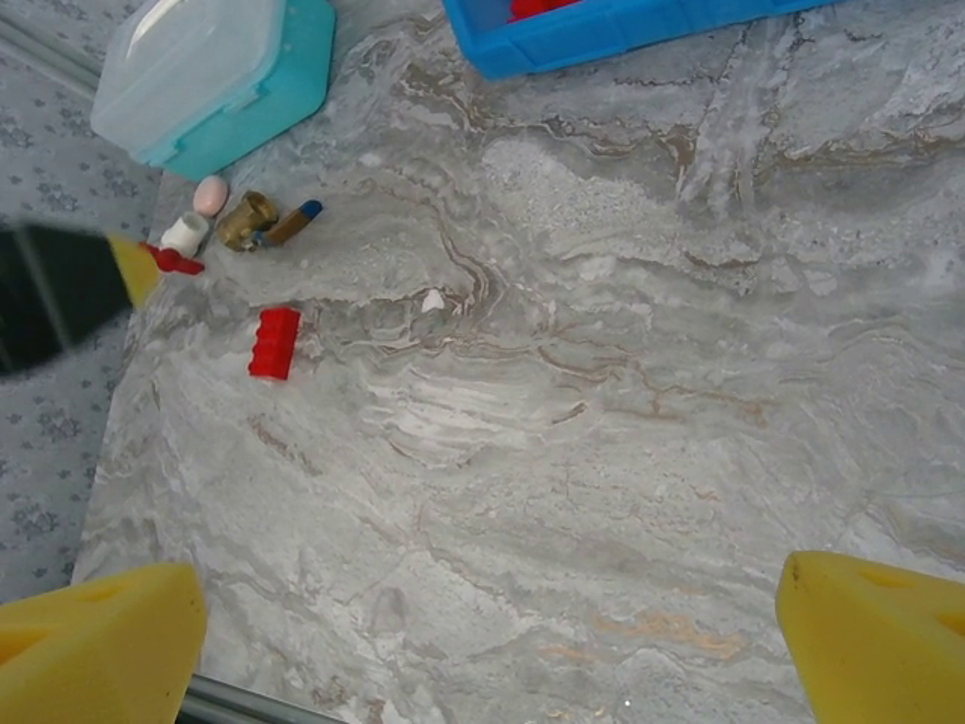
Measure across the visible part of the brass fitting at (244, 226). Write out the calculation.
Actual size ≈ 6.3 cm
Endpoints: (228, 245), (269, 199)
Size in the image = √((269 - 228)² + (245 - 199)²) = 62 px
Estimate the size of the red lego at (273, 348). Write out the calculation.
Actual size ≈ 6.3 cm
Endpoints: (267, 377), (282, 308)
Size in the image = √((282 - 267)² + (377 - 308)²) = 71 px
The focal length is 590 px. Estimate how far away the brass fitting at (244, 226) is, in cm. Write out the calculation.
Depth = focal length · actual size / size in the image = 590 · 6.3 / 62 = 60.0 cm
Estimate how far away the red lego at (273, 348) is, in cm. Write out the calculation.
Depth = focal length · actual size / size in the image = 590 · 6.3 / 71 = 52.4 cm
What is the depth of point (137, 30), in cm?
63.6
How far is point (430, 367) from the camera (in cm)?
42.6
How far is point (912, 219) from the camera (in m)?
0.271
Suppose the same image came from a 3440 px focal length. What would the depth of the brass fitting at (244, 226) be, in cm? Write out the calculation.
Depth = focal length · actual size / size in the image = 3440 · 6.3 / 62 = 349.5 cm
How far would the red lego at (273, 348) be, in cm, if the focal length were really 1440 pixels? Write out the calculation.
Depth = focal length · actual size / size in the image = 1440 · 6.3 / 71 = 127.8 cm
